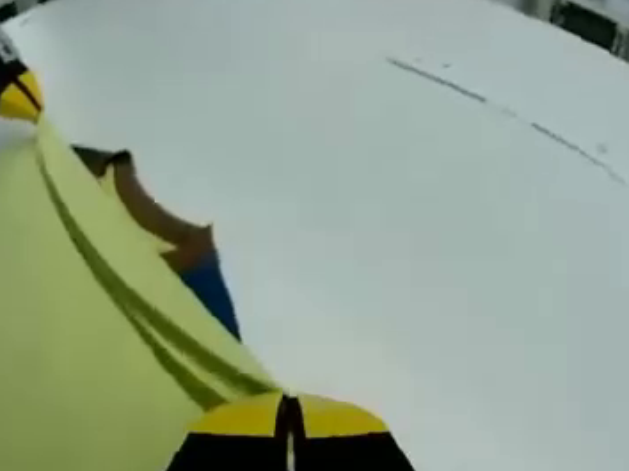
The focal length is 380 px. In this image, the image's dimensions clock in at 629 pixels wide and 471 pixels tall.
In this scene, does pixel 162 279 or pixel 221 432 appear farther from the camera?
pixel 162 279

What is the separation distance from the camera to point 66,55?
477 mm

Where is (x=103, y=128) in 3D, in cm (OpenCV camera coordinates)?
(-19.4, -9.9, 30.1)

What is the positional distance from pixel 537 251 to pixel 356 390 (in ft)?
0.477

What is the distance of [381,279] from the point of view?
19.5cm

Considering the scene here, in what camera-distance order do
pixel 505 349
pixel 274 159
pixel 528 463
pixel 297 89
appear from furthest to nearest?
1. pixel 297 89
2. pixel 274 159
3. pixel 505 349
4. pixel 528 463

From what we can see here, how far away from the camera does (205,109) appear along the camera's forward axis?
31.6cm

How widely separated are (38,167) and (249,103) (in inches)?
7.77

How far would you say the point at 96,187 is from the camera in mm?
230

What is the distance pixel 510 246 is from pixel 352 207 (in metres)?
0.103

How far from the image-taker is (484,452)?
0.132 m

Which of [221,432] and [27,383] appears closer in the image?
[221,432]

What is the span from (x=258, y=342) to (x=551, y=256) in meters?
0.184

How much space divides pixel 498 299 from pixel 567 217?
0.106 metres

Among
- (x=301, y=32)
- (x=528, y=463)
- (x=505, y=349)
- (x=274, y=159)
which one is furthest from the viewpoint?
(x=301, y=32)

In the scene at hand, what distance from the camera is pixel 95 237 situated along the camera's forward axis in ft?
0.643

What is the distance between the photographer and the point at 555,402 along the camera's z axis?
14.3 centimetres

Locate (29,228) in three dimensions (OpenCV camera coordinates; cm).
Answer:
(-19.8, -0.4, 20.8)

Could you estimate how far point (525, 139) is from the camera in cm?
29.7

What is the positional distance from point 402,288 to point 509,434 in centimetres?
9.3

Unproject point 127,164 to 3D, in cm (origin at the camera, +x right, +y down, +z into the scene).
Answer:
(-14.0, -5.4, 25.5)

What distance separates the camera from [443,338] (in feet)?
0.562

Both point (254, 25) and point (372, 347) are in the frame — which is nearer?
point (372, 347)
